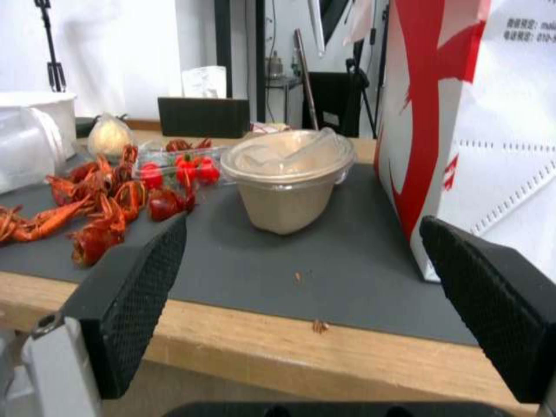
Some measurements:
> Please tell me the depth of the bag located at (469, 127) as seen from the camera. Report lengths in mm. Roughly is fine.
208 millimetres.
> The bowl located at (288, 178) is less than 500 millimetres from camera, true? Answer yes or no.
Yes.
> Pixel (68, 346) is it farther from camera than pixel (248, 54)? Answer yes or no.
No.
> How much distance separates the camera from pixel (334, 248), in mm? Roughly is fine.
297 millimetres.
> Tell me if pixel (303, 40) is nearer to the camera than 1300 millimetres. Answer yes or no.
No.
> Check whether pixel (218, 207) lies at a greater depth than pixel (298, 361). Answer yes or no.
Yes.
